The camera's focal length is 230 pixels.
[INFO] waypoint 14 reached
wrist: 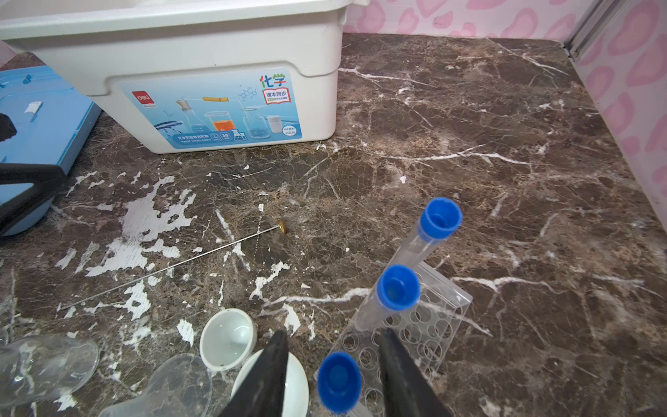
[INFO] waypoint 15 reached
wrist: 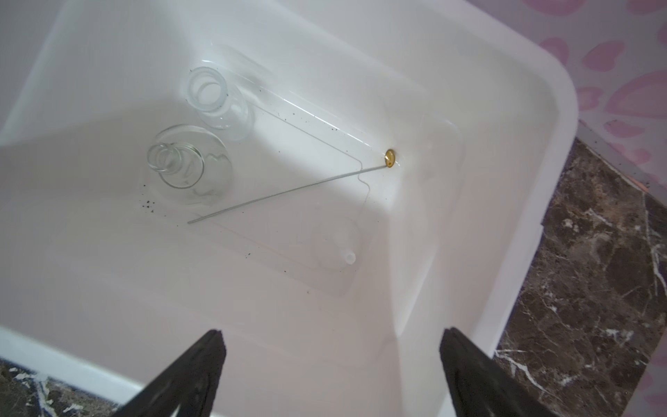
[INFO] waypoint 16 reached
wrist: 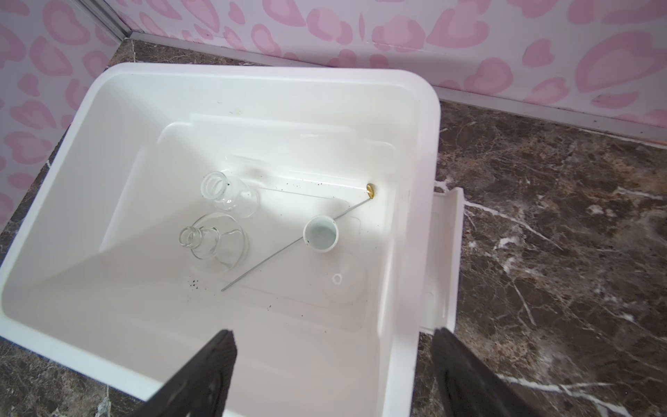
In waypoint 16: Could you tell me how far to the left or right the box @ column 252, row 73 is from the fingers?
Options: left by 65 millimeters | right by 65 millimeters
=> left by 65 millimeters
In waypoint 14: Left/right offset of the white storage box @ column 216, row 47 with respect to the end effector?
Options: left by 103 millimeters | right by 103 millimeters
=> left by 103 millimeters
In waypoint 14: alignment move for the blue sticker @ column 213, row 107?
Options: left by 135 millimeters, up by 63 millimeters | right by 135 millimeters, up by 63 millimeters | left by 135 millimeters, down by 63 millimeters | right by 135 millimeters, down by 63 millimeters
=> left by 135 millimeters, up by 63 millimeters
